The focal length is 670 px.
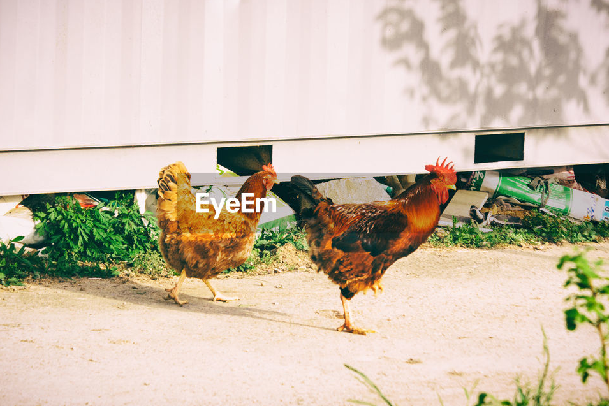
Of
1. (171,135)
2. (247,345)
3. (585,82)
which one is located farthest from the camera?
(585,82)

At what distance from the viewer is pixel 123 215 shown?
19.5 ft

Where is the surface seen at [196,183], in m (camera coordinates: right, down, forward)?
(-1.00, -0.18, 6.21)

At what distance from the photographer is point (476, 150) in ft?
25.3

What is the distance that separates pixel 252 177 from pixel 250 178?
0.02 m

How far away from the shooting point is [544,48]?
7.18m

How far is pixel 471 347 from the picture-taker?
4.19 meters

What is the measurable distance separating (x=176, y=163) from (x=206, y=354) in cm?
145

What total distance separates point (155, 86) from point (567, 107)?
448 cm

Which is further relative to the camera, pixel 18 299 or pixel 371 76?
pixel 371 76

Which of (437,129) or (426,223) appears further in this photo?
(437,129)

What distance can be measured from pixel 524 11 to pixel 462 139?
4.85 feet

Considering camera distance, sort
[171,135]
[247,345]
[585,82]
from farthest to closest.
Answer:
[585,82] > [171,135] > [247,345]

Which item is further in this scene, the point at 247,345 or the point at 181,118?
the point at 181,118

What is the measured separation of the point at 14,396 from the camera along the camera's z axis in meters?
3.37

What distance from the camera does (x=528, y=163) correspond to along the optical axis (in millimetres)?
7427

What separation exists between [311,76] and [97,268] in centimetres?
261

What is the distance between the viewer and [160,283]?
549cm

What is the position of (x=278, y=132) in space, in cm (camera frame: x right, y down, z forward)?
(-24, -67, 631)

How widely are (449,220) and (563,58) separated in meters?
2.18

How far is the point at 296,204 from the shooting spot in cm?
457

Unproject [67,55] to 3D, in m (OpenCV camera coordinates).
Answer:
(-1.99, -1.24, 5.59)

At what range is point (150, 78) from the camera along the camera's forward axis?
5852 millimetres
